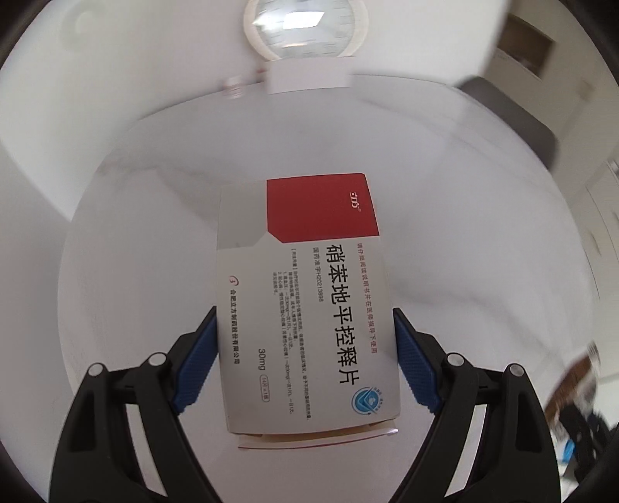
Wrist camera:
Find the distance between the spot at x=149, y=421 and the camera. About 4.1 cm.
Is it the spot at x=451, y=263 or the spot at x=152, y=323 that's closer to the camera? The closer one is the spot at x=152, y=323.
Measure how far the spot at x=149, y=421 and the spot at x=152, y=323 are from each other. I'd say 23.5 cm.
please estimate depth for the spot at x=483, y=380 Roughly 6.0 cm.
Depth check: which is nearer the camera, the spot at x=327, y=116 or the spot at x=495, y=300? The spot at x=495, y=300 is nearer the lens.
